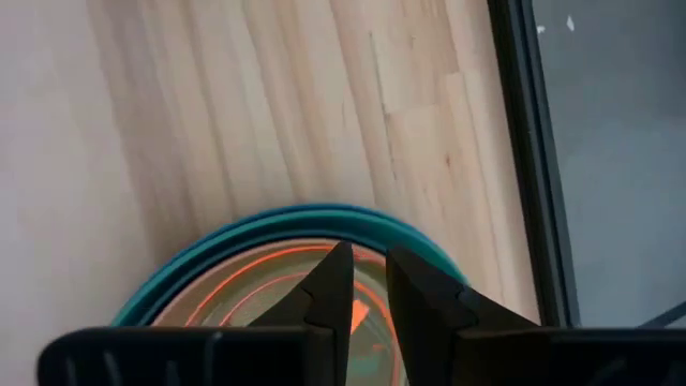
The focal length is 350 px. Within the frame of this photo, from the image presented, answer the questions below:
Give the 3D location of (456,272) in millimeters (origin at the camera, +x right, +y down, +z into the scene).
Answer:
(75, 51, 228)

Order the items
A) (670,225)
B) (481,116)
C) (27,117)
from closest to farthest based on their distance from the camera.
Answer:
(27,117) < (481,116) < (670,225)

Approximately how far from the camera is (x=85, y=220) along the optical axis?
0.625 feet

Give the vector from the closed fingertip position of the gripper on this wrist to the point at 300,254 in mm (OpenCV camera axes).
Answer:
(-34, 16, 90)

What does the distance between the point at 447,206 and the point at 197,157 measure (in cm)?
18.4

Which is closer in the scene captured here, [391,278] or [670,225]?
[391,278]

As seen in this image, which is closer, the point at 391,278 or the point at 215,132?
the point at 391,278

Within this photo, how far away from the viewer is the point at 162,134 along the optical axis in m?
0.203

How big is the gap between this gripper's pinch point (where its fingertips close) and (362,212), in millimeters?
106

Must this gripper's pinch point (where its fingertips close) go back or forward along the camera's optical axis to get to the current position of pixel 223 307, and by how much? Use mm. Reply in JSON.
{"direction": "forward", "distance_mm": 78}

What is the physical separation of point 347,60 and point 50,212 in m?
0.199

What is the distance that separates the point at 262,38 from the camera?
22.1 cm

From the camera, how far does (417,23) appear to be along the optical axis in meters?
0.260

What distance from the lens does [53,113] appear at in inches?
7.27

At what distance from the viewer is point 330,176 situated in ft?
0.785

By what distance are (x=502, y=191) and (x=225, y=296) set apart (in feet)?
0.762

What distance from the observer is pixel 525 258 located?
30.4 centimetres

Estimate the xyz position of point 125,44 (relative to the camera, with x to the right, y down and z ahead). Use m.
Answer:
(-0.123, -0.085, 0.196)

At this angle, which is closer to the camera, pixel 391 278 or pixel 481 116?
pixel 391 278

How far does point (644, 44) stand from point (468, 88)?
2.029 meters

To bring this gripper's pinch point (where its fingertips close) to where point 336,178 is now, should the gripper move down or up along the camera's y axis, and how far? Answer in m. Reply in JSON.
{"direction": "up", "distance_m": 0.030}

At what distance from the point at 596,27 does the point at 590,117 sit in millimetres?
401

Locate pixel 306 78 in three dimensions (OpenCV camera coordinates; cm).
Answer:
(-2.4, -7.7, 23.2)

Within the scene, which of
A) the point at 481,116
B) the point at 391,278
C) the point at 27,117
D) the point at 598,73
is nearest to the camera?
the point at 391,278

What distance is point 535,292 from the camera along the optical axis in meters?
0.309

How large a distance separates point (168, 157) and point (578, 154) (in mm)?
1774

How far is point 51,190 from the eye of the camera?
185mm
